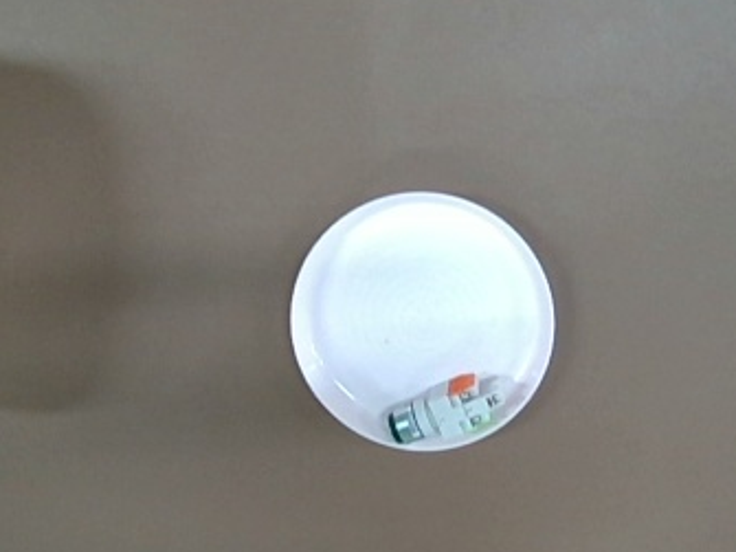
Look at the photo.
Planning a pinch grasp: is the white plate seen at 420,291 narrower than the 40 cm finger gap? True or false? true
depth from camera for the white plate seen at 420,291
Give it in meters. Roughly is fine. 0.60 m
